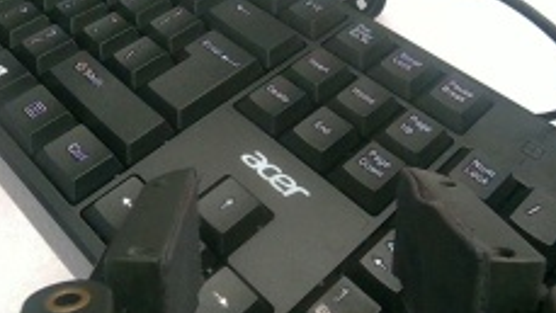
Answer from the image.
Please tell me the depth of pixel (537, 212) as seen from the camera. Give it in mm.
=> 140 mm
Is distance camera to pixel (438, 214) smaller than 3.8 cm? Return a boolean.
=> False
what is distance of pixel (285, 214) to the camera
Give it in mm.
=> 142 mm
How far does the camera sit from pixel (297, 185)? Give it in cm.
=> 14.9 cm
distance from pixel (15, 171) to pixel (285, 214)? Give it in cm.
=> 8.2 cm
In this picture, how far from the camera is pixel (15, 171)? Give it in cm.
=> 15.3 cm
